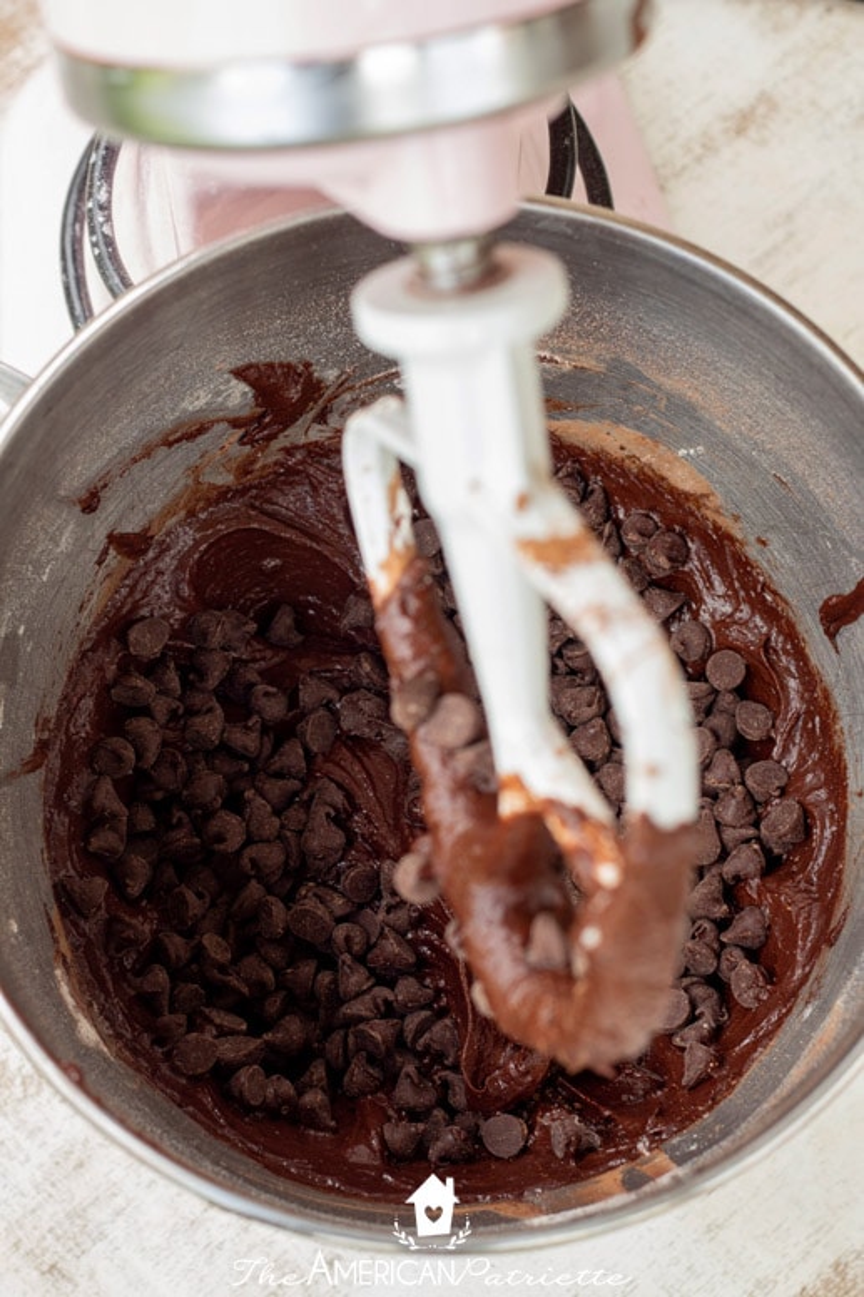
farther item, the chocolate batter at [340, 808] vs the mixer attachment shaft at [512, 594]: the chocolate batter
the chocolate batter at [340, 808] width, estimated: 18.4 centimetres
